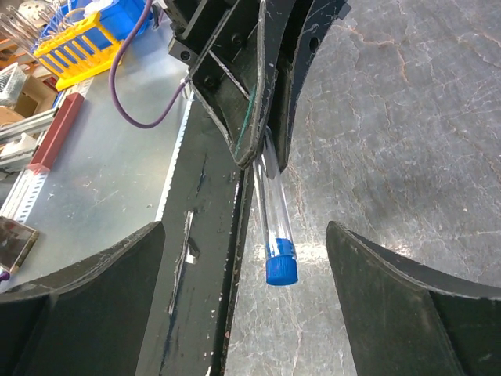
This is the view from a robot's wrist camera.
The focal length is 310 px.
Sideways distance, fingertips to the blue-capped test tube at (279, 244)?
Best guess: 1.4 cm right.
